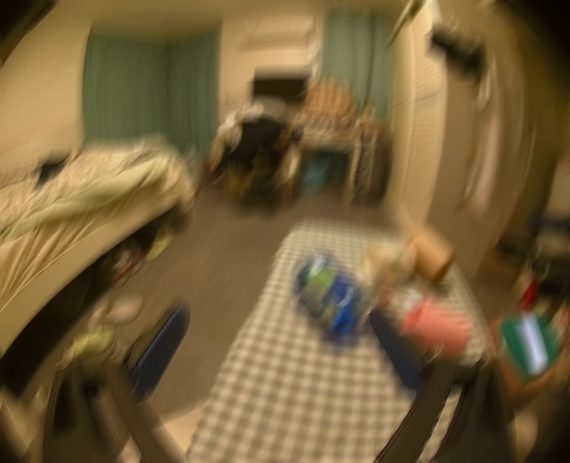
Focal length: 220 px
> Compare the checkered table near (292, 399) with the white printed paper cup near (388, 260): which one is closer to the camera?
The checkered table.
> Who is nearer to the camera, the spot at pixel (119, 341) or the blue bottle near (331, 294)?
The blue bottle near (331, 294).
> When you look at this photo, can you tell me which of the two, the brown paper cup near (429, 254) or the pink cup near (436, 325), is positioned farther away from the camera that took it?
The brown paper cup.
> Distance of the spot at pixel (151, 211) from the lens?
124 centimetres.
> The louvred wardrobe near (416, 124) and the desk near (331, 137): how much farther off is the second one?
73 centimetres.
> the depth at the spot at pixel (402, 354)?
7 centimetres.
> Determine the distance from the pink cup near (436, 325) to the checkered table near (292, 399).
19 centimetres.
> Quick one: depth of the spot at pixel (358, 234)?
52 centimetres.
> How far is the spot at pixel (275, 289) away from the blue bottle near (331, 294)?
12 centimetres.
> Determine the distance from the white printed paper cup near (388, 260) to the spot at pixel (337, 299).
15 centimetres.
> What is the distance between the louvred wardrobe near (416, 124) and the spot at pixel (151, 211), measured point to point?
207 centimetres.
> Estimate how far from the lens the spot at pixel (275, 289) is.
35 centimetres.
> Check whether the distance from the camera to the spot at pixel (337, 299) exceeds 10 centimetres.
Yes.
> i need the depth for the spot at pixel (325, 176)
251 centimetres.
